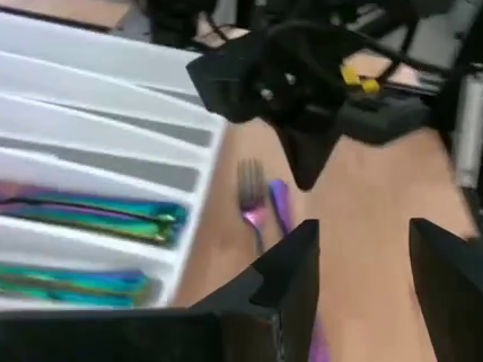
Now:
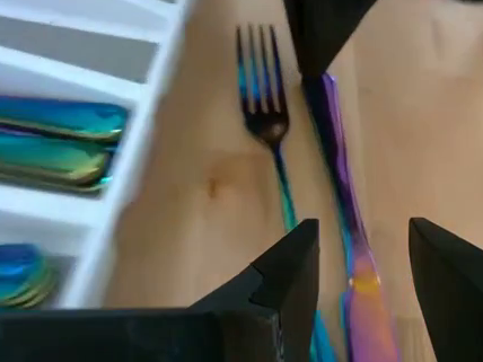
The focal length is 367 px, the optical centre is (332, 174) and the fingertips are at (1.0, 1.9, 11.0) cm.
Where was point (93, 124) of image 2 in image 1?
[164, 213]
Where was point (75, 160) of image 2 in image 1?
[157, 231]
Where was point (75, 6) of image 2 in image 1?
[150, 149]
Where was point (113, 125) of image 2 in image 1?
[177, 214]
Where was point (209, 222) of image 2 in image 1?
[219, 266]
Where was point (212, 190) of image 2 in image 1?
[221, 248]
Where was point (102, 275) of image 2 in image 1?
[174, 288]
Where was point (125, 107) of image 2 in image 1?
[184, 205]
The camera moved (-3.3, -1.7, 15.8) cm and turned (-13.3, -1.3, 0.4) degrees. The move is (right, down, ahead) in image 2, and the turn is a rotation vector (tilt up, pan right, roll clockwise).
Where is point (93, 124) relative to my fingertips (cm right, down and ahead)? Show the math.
Same point in image 1: (164, 213)
Lens distortion: small
With the camera's turn undone = (164, 213) rotated by (13.3, 1.3, -0.4) degrees = (174, 129)
Disparity in x = 174 − 93 = 81 px
Pixels from centre = 174 − 332 = -158 px
Depth = (focal length × move right − pixels from centre × move ahead) ÷ disparity = (367 × (-3.3) − (-158) × 15.8) ÷ 81 = (-1211.1 − (-2496.4)) ÷ 81 = 1285.3 ÷ 81 = 15.9 cm
Right of the camera = (x − centre x) × depth ÷ focal length = (93 − 332) × 15.9 ÷ 367 = -10.4 cm
Down from the camera = (y − centre y) × depth ÷ focal length = (124 − 174) × 15.9 ÷ 367 = -2.2 cm
Offset = (right, down, depth) − fingertips = (-10.4, -2.2, 15.9) − (1.0, 1.9, 11.0) = (-11.4, -4.1, 4.9) cm
If I closed now, would that point be between the fingertips? no
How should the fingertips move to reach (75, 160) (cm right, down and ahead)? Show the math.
Same point in image 1: (157, 231)
Lens distortion: small
With the camera's turn undone = (157, 231) rotated by (13.3, 1.3, -0.4) degrees = (169, 146)
Disparity in x = 169 − 75 = 94 px
Pixels from centre = 169 − 332 = -163 px
Depth = (focal length × move right − pixels from centre × move ahead) ÷ disparity = (367 × (-3.3) − (-163) × 15.8) ÷ 94 = (-1211.1 − (-2575.4)) ÷ 94 = 1364.3 ÷ 94 = 14.5 cm
Right of the camera ≈ -10.3 cm
Down from the camera ≈ -0.5 cm
Offset = (right, down, depth) − fingertips = (-10.3, -0.5, 14.5) − (1.0, 1.9, 11.0) = (-11.3, -2.4, 3.5) cm
If I closed now, would that point be between the fingertips? no
